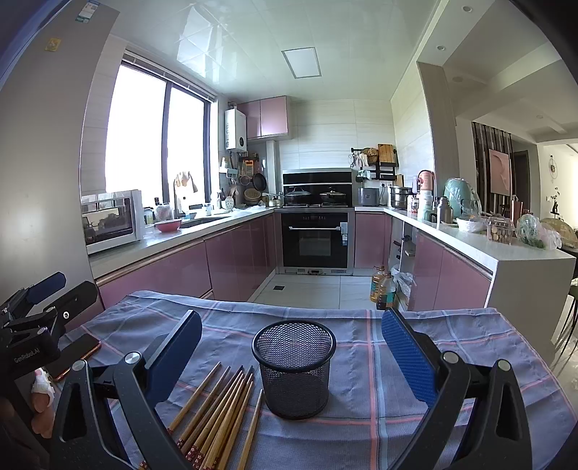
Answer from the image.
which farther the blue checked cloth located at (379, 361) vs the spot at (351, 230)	the spot at (351, 230)
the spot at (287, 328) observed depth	0.8 feet
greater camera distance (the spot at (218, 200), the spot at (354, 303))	the spot at (218, 200)
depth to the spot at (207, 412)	0.7 feet
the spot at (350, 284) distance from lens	7.3 feet
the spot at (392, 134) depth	7.9 feet
